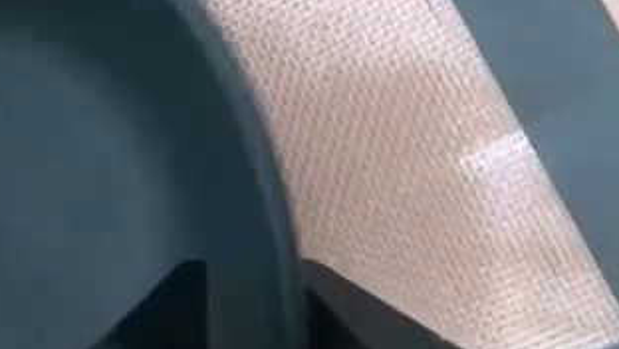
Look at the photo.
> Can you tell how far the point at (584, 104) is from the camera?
13.8cm.
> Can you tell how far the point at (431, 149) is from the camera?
14.1cm.
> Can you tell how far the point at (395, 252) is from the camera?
14.4cm.
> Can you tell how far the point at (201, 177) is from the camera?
11.9cm.
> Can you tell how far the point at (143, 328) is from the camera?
7.6cm.
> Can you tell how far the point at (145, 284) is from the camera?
13.3cm.
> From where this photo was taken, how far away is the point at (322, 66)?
14.2cm.
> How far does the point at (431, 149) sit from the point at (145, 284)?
6.7cm.
